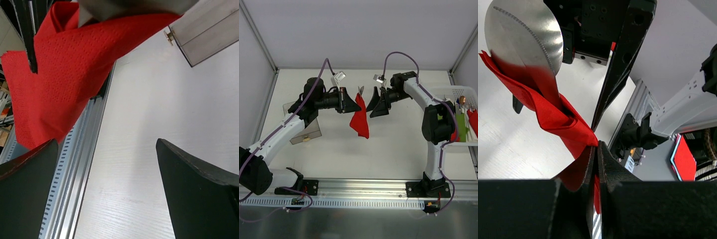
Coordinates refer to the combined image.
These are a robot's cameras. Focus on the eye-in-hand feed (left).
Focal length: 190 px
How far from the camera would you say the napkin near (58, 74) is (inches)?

~4.6 in.

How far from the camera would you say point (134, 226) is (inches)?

~12.5 in.

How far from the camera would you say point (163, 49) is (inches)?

~18.6 in.

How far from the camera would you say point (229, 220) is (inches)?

~2.5 in.

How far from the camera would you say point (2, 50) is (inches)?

~96.0 in.

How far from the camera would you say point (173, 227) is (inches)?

~4.6 in.

